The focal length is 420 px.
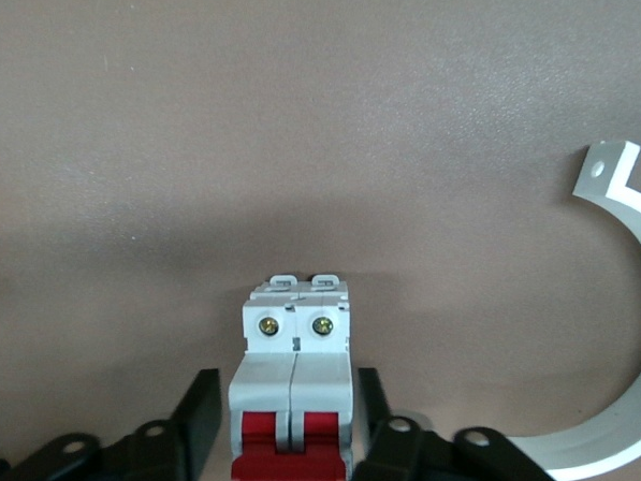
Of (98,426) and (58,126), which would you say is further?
(98,426)

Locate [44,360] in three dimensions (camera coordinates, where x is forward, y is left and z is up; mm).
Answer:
(189, 128, -55)

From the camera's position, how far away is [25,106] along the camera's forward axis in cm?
17.1

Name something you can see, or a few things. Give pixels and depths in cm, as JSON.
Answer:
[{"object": "circuit breaker", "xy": [294, 384], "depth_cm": 12.1}]

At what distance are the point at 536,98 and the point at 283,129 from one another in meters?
0.100

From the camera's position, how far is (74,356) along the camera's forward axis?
0.618ft

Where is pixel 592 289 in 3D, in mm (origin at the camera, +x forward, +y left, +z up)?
(174, -113, -20)

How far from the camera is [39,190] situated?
17.6cm

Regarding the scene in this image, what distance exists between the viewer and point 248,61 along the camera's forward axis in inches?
6.48

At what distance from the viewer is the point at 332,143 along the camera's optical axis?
0.169 m

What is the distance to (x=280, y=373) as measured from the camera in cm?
12.6

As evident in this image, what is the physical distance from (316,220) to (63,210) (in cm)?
11.0

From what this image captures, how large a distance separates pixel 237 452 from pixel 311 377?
29 mm

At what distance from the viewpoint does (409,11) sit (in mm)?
159

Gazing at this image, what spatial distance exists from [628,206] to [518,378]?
0.272 ft

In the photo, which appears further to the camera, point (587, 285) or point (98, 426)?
point (98, 426)

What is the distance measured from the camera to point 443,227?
0.172 m
